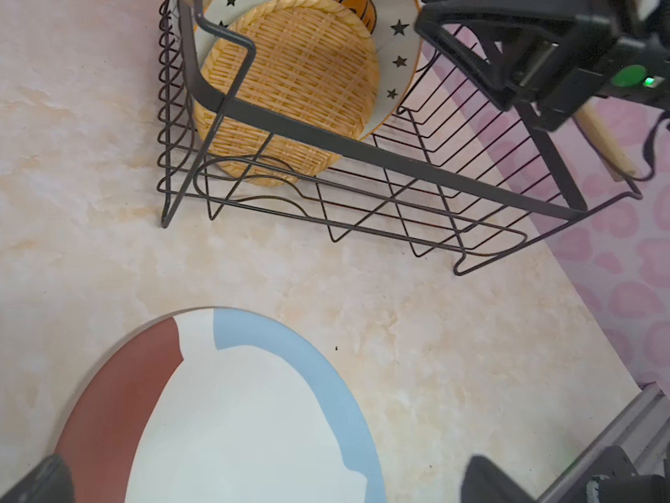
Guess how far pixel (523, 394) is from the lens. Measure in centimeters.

~53.2 centimeters

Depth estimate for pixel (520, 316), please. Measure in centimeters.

~60.8 centimeters

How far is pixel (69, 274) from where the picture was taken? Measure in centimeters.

~27.9 centimeters

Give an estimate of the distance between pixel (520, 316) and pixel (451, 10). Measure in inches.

~18.0 inches

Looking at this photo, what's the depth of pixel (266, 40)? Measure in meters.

~0.341 meters

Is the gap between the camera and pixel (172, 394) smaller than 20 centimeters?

no

